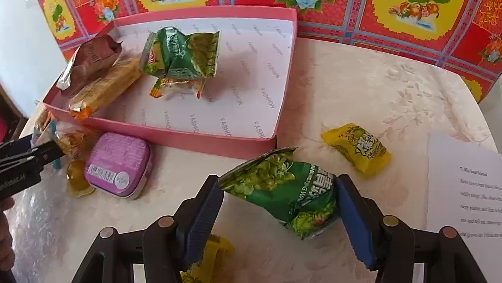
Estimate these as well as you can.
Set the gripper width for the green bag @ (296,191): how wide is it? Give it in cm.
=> 3.1 cm
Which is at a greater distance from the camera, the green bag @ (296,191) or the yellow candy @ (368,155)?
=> The yellow candy
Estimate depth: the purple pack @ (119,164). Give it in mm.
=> 119 mm
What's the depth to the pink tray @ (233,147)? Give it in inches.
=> 5.2 in
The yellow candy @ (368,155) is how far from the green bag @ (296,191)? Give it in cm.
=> 6.1 cm
